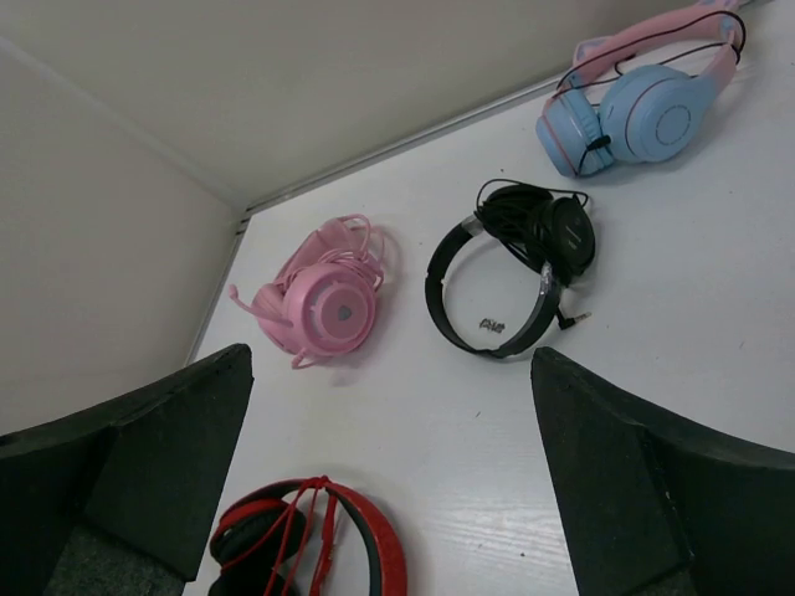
Sweeping your gaze up the frame from its lower edge, which would you notice first, the red headphones at (263,528) or the black headphones at (544,230)?
the red headphones
A box must be placed so both the red headphones at (263,528) and the black headphones at (544,230) are to its left in the image. Which one should it sit just beside, the black headphones at (544,230) or the red headphones at (263,528)?
the black headphones
In a coordinate system for this image where y increases upward, would the red headphones at (263,528) get a higher y value than the black headphones at (544,230)?
no
If the black headphones at (544,230) is handed over to where the red headphones at (263,528) sits, which way does it travel in the image, right or left?
left
